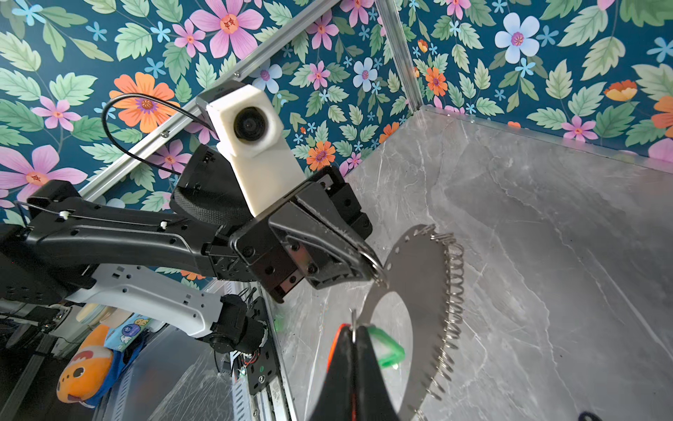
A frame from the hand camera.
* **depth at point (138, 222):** 27 cm.
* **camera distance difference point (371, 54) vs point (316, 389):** 66 cm.
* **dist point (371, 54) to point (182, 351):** 96 cm.
